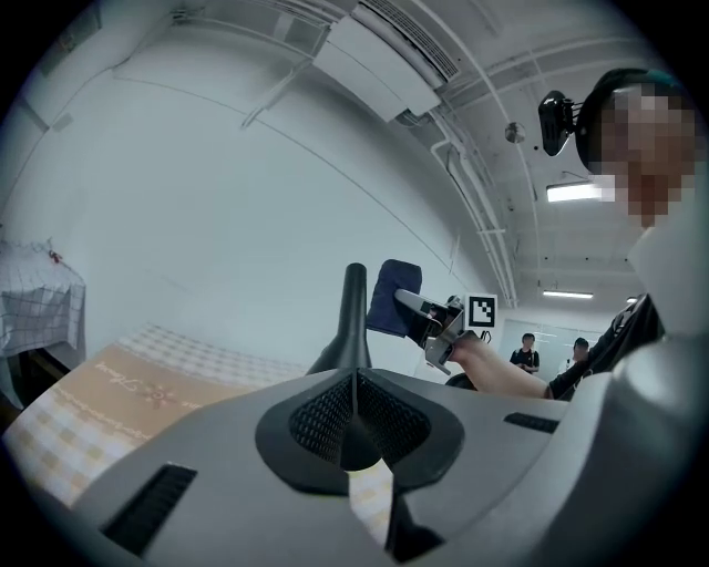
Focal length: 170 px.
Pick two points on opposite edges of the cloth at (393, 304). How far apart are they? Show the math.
Actual span: about 14.4 cm
Edges: (386, 332), (404, 263)
Span in pixels = sqrt((404 - 386)^2 + (332 - 263)^2) = 71 px
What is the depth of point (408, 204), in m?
1.577
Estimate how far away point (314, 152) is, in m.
1.037
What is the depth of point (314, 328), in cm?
111.9
